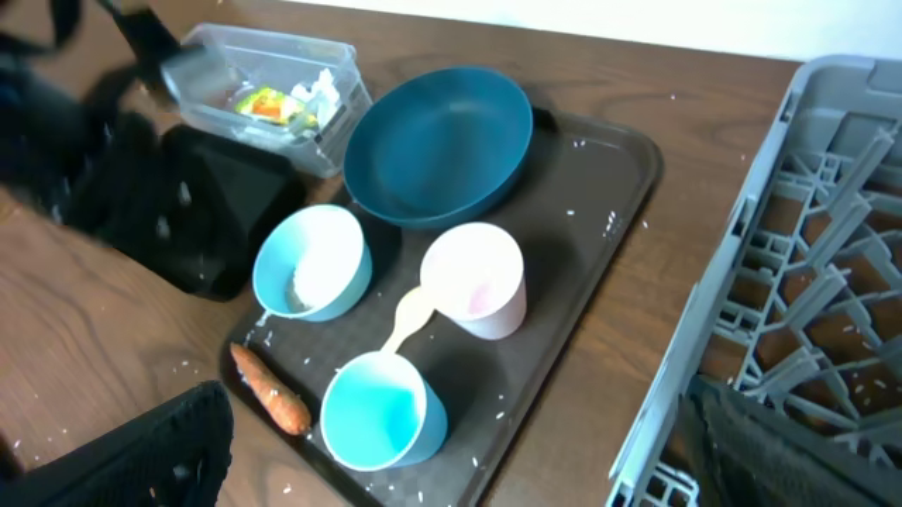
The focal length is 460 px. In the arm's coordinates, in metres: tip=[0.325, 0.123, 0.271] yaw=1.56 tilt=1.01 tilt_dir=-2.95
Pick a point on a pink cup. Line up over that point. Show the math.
Pink cup: at (471, 269)
Where the gripper would land: (568, 496)
Gap right in the picture ≈ -0.051 m
Gap up in the picture ≈ 0.156 m
Picture right, in the arm's axes = (cos(yaw), sin(yaw)) = (cos(1.56), sin(1.56)) = (0.011, 1.000)
Picture up, in the arm's axes = (-sin(yaw), cos(yaw)) = (-1.000, 0.011)
Move = gap right × picture right + gap up × picture up = -0.051 × (0.011, 1.000) + 0.156 × (-1.000, 0.011) = (-0.157, -0.049) m
New position = tip + move = (0.325, 0.123) + (-0.157, -0.049) = (0.168, 0.074) m
Length of the move = √((-0.157)² + (-0.049)²) = 0.164 m
Lined up to begin with (within 0.02 m)? 0.164 ≥ 0.02, so no
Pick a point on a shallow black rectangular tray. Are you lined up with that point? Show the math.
Shallow black rectangular tray: at (594, 162)
Where the gripper would land: (568, 496)
Gap right in the picture ≈ 0.061 m
Gap up in the picture ≈ 0.288 m
Picture right, in the arm's axes = (cos(yaw), sin(yaw)) = (cos(1.56), sin(1.56)) = (0.011, 1.000)
Picture up, in the arm's axes = (-sin(yaw), cos(yaw)) = (-1.000, 0.011)
Move = gap right × picture right + gap up × picture up = 0.061 × (0.011, 1.000) + 0.288 × (-1.000, 0.011) = (-0.287, 0.064) m
New position = tip + move = (0.325, 0.123) + (-0.287, 0.064) = (0.038, 0.187) m
Length of the move = √((-0.287)² + 0.064²) = 0.294 m
Lined up (within 0.02 m)? 0.294 ≥ 0.02, so no
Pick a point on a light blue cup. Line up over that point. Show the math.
Light blue cup: at (320, 231)
Where the gripper would land: (568, 496)
Gap right in the picture ≈ -0.220 m
Gap up in the picture ≈ 0.246 m
Picture right, in the arm's axes = (cos(yaw), sin(yaw)) = (cos(1.56), sin(1.56)) = (0.011, 1.000)
Picture up, in the arm's axes = (-sin(yaw), cos(yaw)) = (-1.000, 0.011)
Move = gap right × picture right + gap up × picture up = -0.220 × (0.011, 1.000) + 0.246 × (-1.000, 0.011) = (-0.248, -0.217) m
New position = tip + move = (0.325, 0.123) + (-0.248, -0.217) = (0.077, -0.094) m
Length of the move = √((-0.248)² + (-0.217)²) = 0.330 m
Lined up to begin with (within 0.02 m)? 0.330 ≥ 0.02, so no
